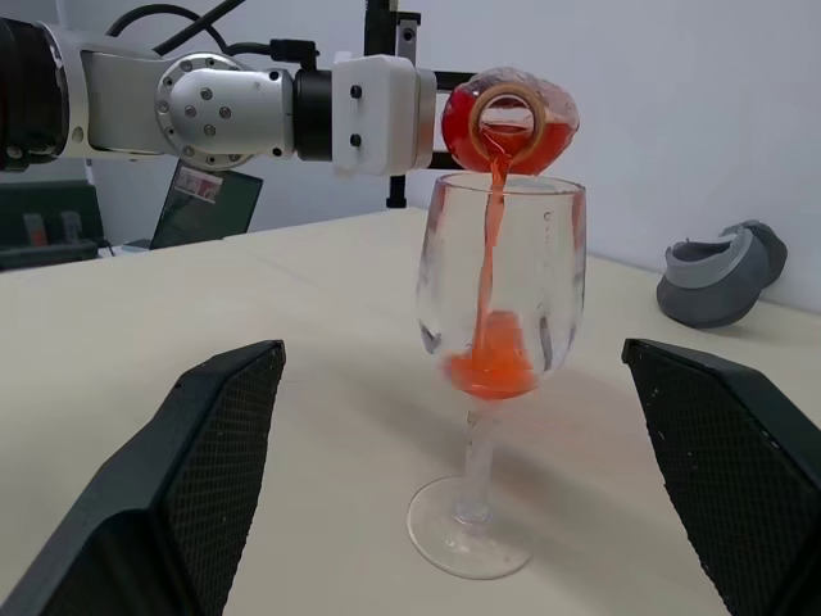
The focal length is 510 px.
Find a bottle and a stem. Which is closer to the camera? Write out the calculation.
Bottle: pixel (508, 112), depth ≈ 22.2 cm
Stem: pixel (471, 506), depth ≈ 25.6 cm
Compare the depths: 22.2 < 25.6
Answer: bottle
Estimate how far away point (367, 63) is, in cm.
21.6
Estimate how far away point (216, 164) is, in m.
0.277
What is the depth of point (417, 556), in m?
0.244
